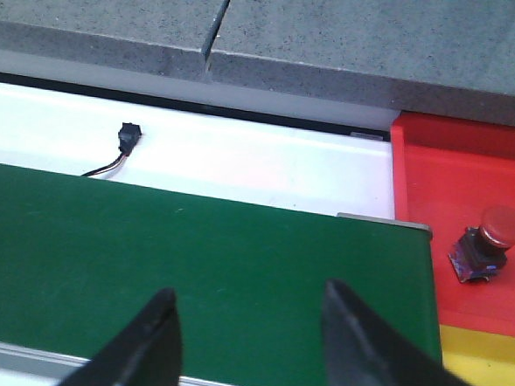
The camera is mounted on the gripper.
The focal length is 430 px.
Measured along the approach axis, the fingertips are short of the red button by 8.9 inches.
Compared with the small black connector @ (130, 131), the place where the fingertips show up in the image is lower.
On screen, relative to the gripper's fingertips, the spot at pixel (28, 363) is lower.
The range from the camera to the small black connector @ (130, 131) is 19.3 inches.
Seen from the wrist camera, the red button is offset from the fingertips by 8.1 inches right.
